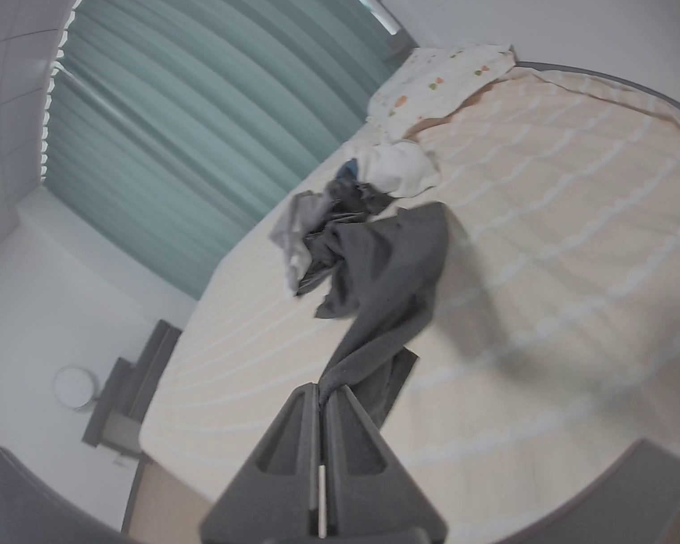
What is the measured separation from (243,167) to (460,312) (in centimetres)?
178.0

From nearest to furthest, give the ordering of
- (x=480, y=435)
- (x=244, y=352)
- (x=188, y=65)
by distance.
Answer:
(x=480, y=435)
(x=244, y=352)
(x=188, y=65)

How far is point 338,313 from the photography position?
389mm

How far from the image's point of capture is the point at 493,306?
0.229m

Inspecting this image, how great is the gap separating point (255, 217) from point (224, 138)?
0.703 meters

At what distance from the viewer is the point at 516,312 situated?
0.677 ft

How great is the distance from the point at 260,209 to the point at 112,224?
74.81 inches

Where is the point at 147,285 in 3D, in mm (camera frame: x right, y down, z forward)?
(-2355, 180, 2284)

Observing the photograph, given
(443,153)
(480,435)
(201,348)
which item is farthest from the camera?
(201,348)

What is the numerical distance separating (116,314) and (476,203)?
340.0 centimetres

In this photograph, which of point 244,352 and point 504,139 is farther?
point 244,352

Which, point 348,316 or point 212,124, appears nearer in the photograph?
point 348,316

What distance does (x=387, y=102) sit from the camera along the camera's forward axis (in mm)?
676

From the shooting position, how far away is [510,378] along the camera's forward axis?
179 millimetres

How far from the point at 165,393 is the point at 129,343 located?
202.9 centimetres

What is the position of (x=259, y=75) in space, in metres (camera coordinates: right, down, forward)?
(-0.476, -1.236, 1.115)

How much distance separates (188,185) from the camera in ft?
5.348

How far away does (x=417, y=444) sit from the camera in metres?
0.198

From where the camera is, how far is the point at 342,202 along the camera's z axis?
47.8 centimetres

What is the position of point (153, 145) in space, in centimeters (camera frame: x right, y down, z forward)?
(-146.9, -101.7, 134.5)

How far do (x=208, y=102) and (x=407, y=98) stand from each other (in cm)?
143.0

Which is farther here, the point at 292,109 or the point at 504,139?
the point at 292,109

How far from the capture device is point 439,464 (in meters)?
0.173
